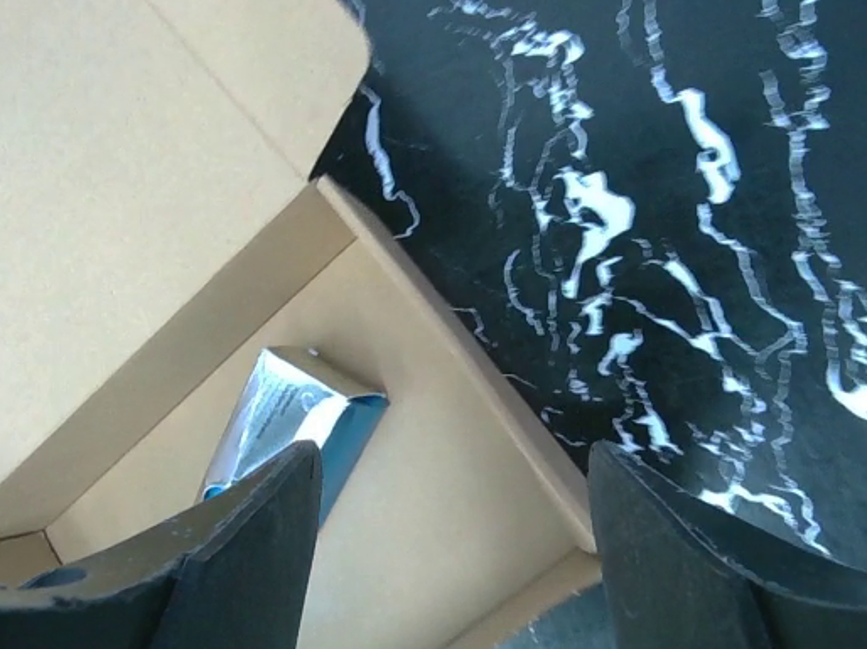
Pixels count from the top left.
How far forward until the jaws are level with the cardboard at column 125, row 225?
Answer: Looks like 13.5 centimetres.
Does the end effector need a leftward or rightward shift to align with the cardboard at column 125, row 225?
Answer: For the cardboard at column 125, row 225, it's left.
